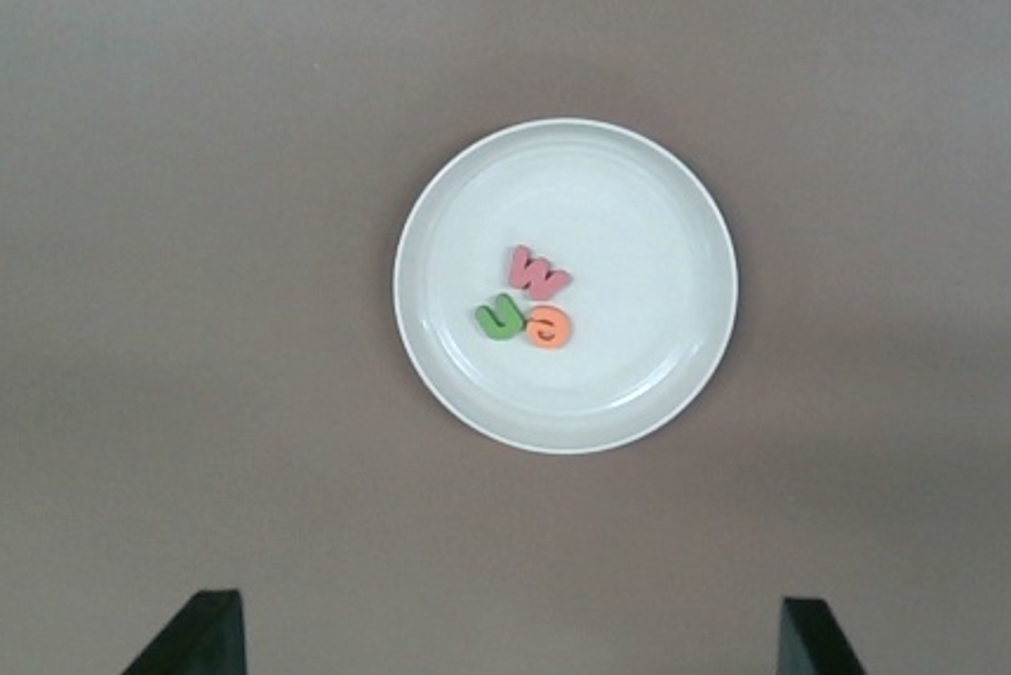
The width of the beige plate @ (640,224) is 199 millimeters.
